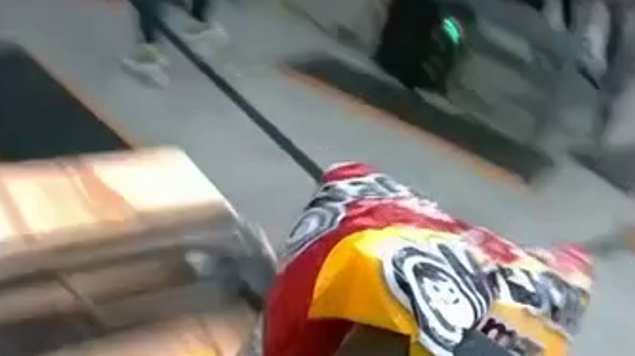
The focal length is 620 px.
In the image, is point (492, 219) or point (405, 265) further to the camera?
point (492, 219)

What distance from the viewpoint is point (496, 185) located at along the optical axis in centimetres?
265.7

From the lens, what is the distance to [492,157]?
2.924 m

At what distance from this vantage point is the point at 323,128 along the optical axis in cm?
277.9

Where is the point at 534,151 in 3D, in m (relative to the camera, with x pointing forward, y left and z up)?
(3.079, -1.098, 0.135)

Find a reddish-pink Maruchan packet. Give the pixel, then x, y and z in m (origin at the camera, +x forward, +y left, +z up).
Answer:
[424,296], at (0.091, -0.016, -0.018)

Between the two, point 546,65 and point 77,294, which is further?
point 546,65

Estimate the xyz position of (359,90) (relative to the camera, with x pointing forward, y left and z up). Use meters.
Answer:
(3.307, -0.226, 0.454)

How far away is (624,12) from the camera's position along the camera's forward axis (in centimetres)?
331.9

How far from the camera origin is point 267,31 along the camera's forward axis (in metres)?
3.865

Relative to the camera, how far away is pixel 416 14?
3389mm

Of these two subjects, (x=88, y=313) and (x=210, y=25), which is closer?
(x=88, y=313)

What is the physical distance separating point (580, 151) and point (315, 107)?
142.2cm

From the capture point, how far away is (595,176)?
2.964 m

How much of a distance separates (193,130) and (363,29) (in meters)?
1.871

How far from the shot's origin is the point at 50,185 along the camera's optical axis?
0.413m

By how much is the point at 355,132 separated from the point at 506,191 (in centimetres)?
71.8

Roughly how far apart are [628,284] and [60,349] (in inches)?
89.21
